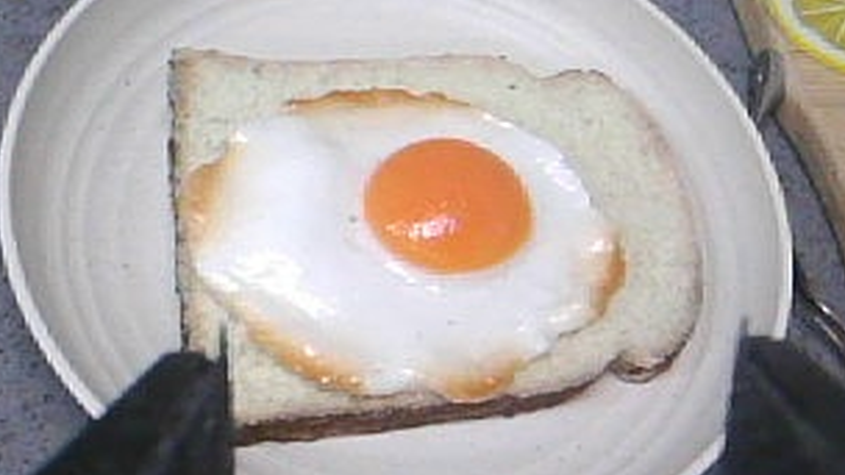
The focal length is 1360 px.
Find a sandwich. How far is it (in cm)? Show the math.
Location: (429, 237)
Edge pixels: (176, 247), (699, 247)
Apparent size = 699 - 176 = 523 px
Actual size ≈ 13.4 cm
Depth = focal length × actual size / apparent size = 1360 × 13.4 / 523 = 34.8 cm
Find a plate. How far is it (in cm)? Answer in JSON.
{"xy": [109, 201], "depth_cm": 34.3}
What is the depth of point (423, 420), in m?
0.32
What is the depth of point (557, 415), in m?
0.34
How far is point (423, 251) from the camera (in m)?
0.33
